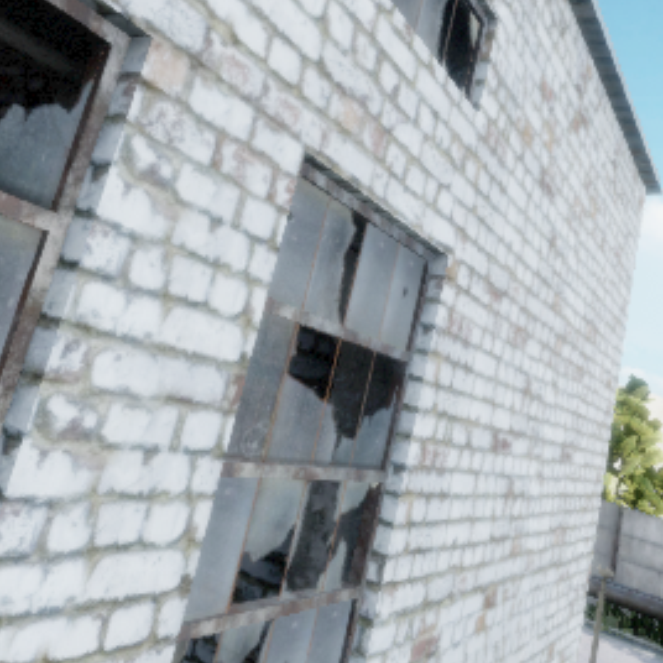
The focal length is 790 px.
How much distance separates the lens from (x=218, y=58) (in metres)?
4.16

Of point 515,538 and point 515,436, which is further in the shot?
point 515,538

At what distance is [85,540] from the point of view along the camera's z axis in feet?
13.5

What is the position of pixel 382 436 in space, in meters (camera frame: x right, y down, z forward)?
(0.45, 0.88, 7.61)

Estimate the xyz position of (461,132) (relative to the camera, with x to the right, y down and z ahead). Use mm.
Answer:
(1247, -1939, 7428)

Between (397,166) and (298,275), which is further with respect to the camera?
(298,275)

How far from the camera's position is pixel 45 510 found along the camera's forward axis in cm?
383

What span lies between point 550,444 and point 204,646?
582cm

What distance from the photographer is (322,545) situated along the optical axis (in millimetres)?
8260

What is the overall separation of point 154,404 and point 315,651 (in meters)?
4.62

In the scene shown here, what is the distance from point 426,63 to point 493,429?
4798mm

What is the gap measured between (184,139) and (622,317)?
13931 mm

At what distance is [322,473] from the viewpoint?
256 inches

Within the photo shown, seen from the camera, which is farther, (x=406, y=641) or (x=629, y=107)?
(x=629, y=107)

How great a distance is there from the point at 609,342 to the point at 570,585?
4261 millimetres

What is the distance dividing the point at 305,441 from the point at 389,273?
206cm

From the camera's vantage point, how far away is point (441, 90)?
270 inches

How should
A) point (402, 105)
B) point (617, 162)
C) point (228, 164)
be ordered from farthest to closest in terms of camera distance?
point (617, 162), point (402, 105), point (228, 164)

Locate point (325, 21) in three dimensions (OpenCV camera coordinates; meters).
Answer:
(-0.04, -2.09, 5.01)

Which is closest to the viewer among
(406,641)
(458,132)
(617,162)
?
(458,132)

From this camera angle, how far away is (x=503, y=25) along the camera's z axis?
313 inches

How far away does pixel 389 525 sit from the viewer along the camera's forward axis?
756cm

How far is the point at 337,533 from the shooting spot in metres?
8.21
